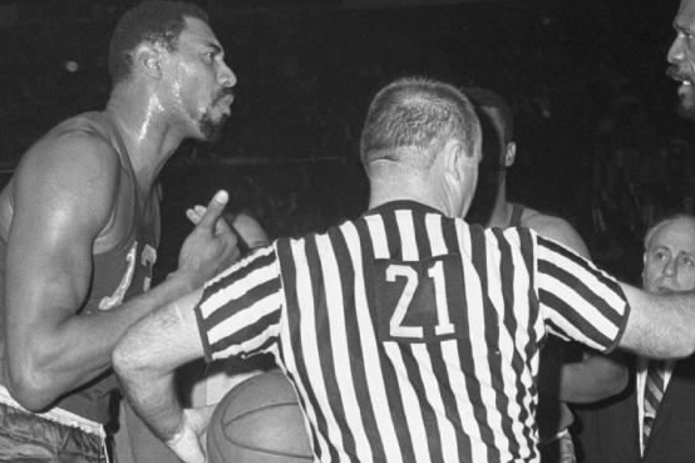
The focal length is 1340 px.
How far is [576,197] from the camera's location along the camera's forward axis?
14.0m

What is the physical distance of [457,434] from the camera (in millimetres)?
2544

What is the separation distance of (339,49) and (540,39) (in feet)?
7.23

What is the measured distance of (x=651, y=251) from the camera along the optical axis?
4.70 m

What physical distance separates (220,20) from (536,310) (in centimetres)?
1269

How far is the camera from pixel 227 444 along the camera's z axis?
116 inches

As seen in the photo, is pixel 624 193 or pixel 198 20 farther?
pixel 624 193

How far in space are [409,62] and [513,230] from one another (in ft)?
40.2

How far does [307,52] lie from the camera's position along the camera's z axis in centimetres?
1494

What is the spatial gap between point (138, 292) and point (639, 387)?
1.97 metres

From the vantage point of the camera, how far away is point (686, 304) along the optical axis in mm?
2800

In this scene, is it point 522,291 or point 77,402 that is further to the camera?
point 77,402

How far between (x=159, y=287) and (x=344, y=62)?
1203 cm

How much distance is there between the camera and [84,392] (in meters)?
3.29

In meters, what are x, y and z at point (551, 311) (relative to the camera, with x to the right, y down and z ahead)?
(0.40, 0.16, 2.62)

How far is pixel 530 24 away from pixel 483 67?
712 millimetres

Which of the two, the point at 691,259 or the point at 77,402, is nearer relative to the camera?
the point at 77,402

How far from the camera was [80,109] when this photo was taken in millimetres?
14713

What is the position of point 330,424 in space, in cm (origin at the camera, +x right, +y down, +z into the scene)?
(-3, 38, 259)

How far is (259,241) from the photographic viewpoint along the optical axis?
3.64m

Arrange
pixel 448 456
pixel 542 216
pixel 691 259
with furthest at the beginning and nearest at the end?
pixel 691 259 > pixel 542 216 > pixel 448 456

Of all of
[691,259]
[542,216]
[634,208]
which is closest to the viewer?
[542,216]

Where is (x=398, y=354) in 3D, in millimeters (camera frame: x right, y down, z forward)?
(97, 234, 2539)
